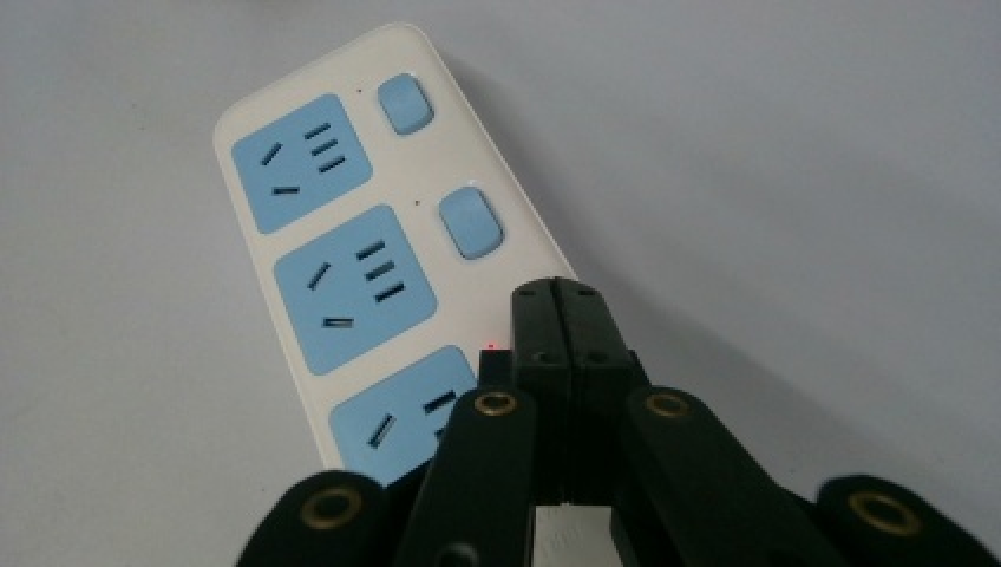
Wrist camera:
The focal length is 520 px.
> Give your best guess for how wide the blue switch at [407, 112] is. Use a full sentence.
The breadth of the blue switch at [407, 112] is about 0.4 inches.
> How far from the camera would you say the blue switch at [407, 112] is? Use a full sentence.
Along the camera's viewing axis, the blue switch at [407, 112] is 5.4 inches out.
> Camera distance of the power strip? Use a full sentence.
By my estimate, the power strip is 5.0 inches from the camera.
